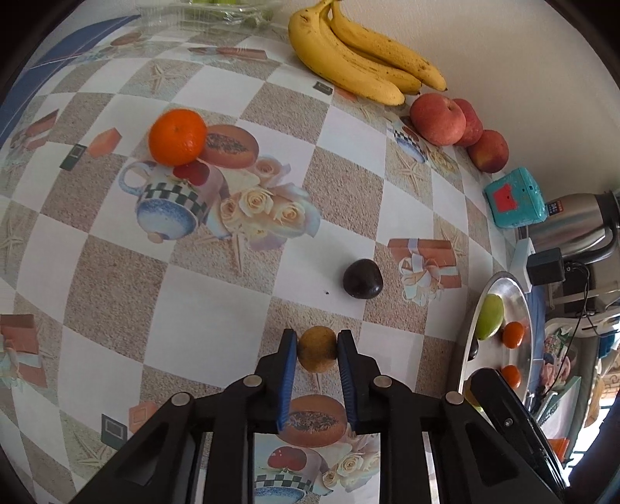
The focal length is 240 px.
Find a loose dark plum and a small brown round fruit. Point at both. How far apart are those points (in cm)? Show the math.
Loose dark plum: pixel (363, 279), depth ≈ 14.7 cm
Small brown round fruit: pixel (317, 349), depth ≈ 12.0 cm
Difference across the image ≈ 4.6 cm
Depth difference = 14.7 - 12.0 = 2.7 cm
Distance = √(difference across the image² + depth difference²) = √(4.6² + 2.7²) = 5.3 cm
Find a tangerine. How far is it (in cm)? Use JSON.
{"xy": [177, 137], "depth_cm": 10.4}
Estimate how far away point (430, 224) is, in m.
0.206
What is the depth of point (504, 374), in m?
0.216
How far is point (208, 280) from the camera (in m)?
0.127
